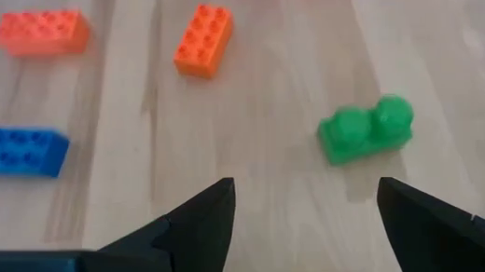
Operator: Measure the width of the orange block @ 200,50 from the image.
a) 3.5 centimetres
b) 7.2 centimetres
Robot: a
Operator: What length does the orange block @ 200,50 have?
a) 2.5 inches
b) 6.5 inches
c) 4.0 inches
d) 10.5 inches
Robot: a
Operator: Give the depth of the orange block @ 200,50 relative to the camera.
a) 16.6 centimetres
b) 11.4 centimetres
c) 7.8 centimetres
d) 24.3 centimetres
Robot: d
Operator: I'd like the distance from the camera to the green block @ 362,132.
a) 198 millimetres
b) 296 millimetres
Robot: a
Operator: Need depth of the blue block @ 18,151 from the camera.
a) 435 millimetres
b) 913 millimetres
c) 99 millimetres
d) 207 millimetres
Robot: d
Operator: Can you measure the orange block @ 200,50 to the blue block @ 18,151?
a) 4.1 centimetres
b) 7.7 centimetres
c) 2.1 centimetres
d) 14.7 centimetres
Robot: d
